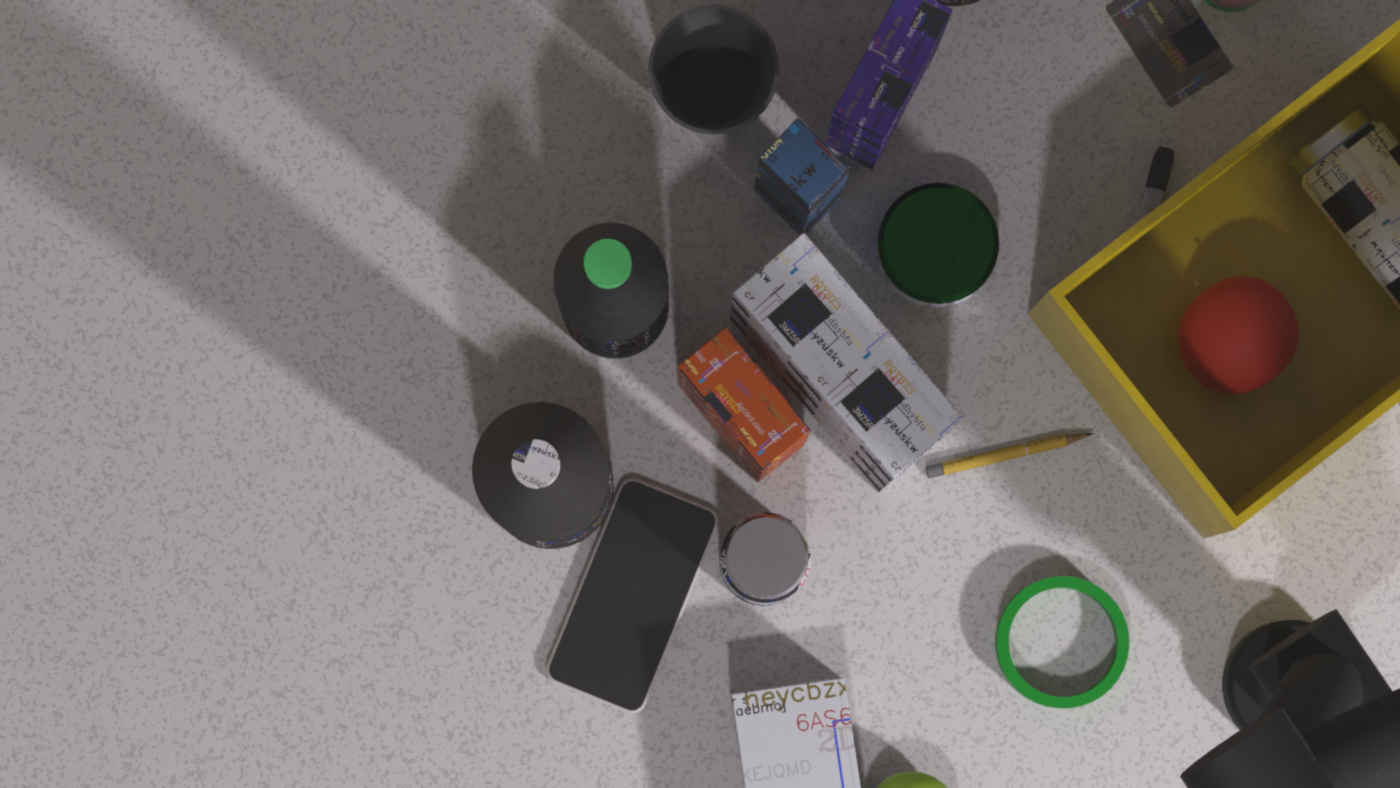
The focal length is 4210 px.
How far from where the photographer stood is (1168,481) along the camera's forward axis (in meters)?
2.908

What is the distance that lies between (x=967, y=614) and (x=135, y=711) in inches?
23.05

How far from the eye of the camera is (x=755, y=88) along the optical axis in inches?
116.46

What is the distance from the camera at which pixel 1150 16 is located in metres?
2.975

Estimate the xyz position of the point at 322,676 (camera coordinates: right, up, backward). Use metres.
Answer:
(-0.264, -0.197, -2.942)

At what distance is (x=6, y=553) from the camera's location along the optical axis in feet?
9.669

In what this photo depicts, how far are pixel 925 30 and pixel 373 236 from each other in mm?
435

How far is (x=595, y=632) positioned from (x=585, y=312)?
28.7 centimetres

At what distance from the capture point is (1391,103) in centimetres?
296.5

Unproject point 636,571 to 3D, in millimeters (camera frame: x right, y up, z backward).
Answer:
(-44, -124, -2940)

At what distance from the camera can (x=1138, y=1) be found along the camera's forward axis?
297.6 centimetres

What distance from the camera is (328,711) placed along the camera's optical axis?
294.1 cm

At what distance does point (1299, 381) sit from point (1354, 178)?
15.4 cm

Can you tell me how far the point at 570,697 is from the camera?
9.652ft
